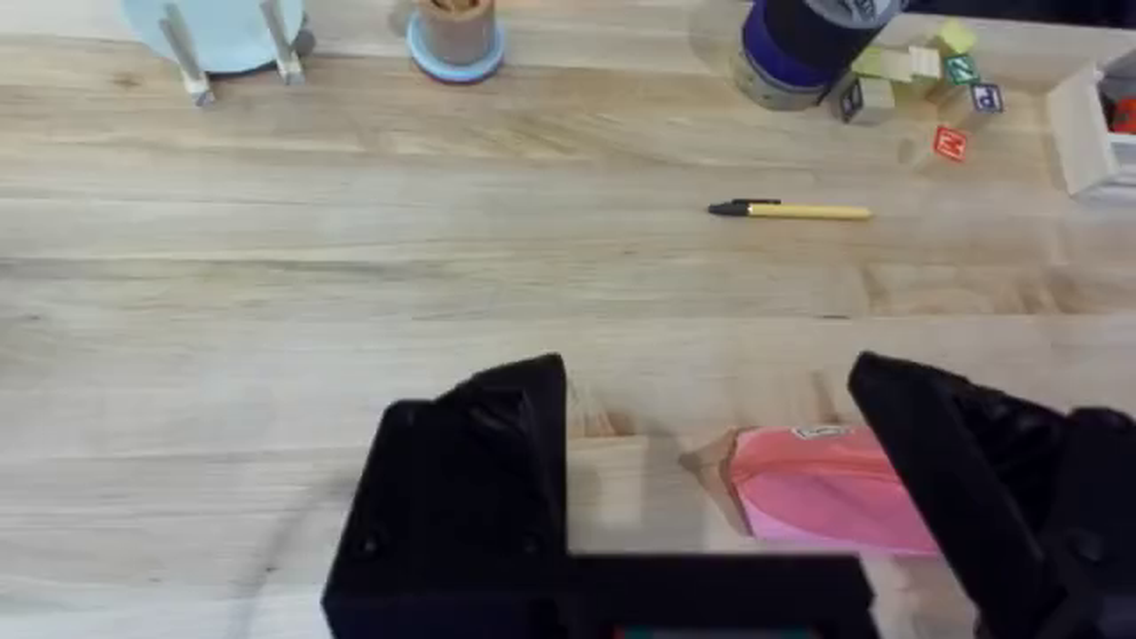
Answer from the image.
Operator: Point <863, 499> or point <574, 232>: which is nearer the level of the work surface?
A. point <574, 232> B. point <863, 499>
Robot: A
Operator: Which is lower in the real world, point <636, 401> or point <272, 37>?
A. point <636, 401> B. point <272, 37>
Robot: A
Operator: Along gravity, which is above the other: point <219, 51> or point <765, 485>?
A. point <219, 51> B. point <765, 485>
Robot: B
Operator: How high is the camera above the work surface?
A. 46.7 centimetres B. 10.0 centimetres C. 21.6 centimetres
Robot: A
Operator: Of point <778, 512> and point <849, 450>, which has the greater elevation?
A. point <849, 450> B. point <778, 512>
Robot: A
